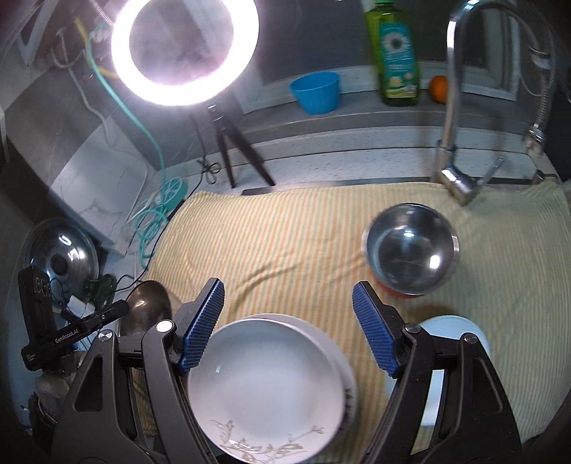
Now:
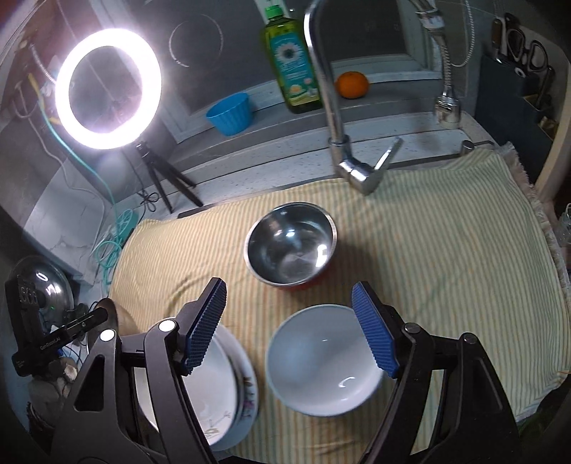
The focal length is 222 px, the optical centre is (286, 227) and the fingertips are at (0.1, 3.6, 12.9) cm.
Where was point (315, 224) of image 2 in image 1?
[431, 229]
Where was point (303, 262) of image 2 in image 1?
[411, 267]
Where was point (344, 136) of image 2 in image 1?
[454, 144]
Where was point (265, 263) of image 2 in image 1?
[376, 263]
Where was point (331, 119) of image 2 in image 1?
[448, 124]
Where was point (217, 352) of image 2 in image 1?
[318, 358]
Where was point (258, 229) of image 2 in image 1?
[377, 225]
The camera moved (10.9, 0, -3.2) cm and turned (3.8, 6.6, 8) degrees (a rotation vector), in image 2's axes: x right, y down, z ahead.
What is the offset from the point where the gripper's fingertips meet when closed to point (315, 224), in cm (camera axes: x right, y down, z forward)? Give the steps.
Match in image 1: (431, 229)
Lens distortion: too large to triangulate
Depth ≈ 27.3 cm
Right of the camera = (x − centre x) × depth ÷ focal length = (315 − 286) × 27.3 ÷ 222 = 3.6 cm
Down from the camera = (y − centre y) × depth ÷ focal length = (224 − 227) × 27.3 ÷ 222 = -0.4 cm
From the fingertips = (right, down, depth) − fingertips = (3.6, -0.4, 27.3) − (0.1, 3.6, 12.9) = (3.5, -4.0, 14.4) cm
Between the fingers? no
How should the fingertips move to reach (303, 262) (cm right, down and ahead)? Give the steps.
Match in image 1: (411, 267)
Lens distortion: too large to triangulate
Depth ≈ 27.6 cm
Right of the camera = (x − centre x) × depth ÷ focal length = (303 − 286) × 27.6 ÷ 222 = 2.1 cm
Down from the camera = (y − centre y) × depth ÷ focal length = (262 − 227) × 27.6 ÷ 222 = 4.4 cm
From the fingertips = (right, down, depth) − fingertips = (2.1, 4.4, 27.6) − (0.1, 3.6, 12.9) = (2.0, 0.8, 14.7) cm
Between the fingers? no
